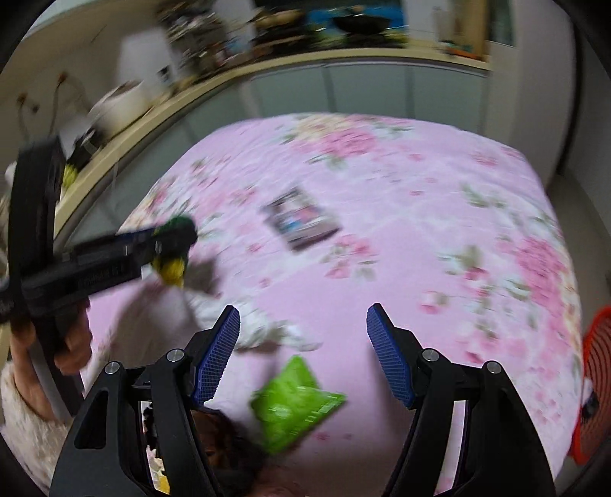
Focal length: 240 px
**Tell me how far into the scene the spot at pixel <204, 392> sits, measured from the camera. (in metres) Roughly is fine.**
Roughly 0.07 metres

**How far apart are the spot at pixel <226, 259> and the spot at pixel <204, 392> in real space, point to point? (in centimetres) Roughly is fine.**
Roughly 18 centimetres

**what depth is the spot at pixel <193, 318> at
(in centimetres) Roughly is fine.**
Roughly 20 centimetres

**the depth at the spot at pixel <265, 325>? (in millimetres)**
Roughly 179 millimetres

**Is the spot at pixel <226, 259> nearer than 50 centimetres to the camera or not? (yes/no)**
Yes

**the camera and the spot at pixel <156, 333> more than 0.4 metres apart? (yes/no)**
No

